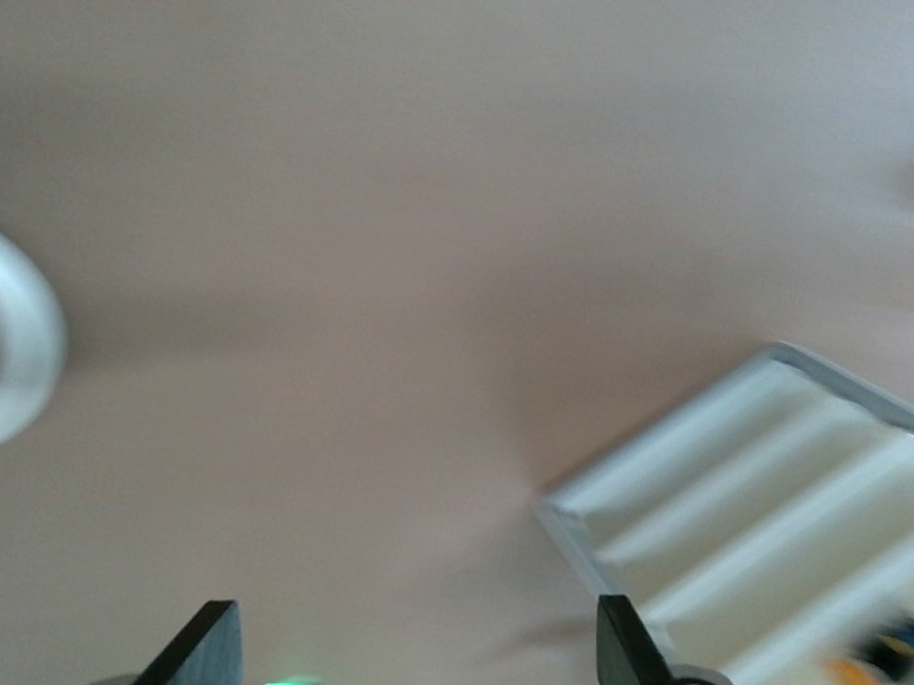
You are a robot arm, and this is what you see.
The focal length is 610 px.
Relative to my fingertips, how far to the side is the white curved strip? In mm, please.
left: 241

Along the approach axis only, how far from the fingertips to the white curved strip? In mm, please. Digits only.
183

